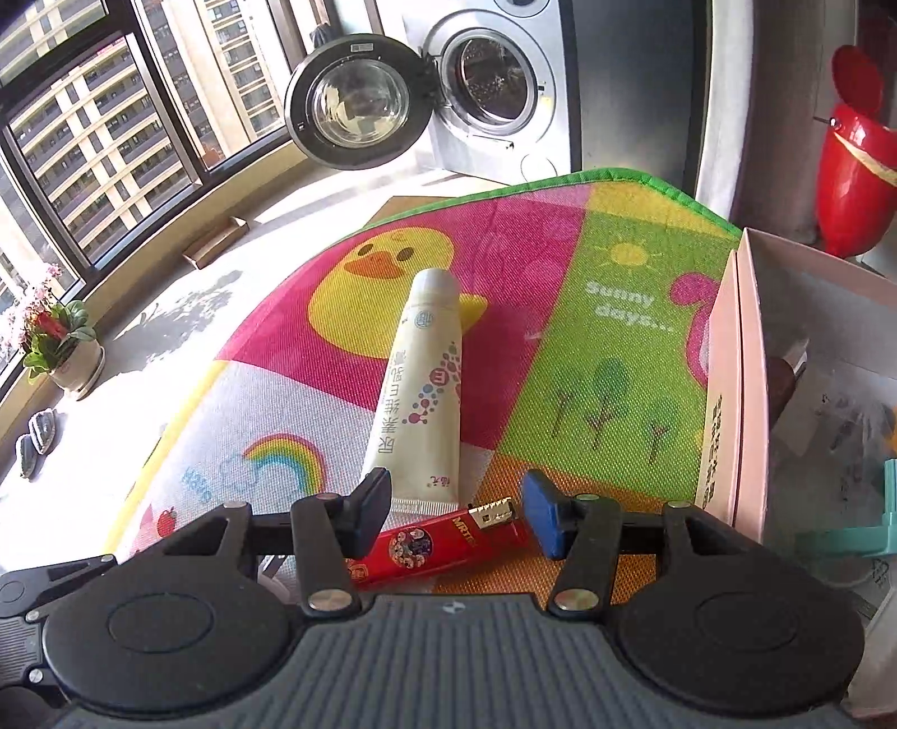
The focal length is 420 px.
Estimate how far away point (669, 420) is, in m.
0.18
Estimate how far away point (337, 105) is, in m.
1.18
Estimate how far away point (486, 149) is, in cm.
125.4
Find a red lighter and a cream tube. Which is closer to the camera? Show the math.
Red lighter: pixel (459, 538), depth: about 15.5 cm
Cream tube: pixel (415, 434), depth: about 18.0 cm
Comparison: 15.5 < 18.0
Answer: red lighter
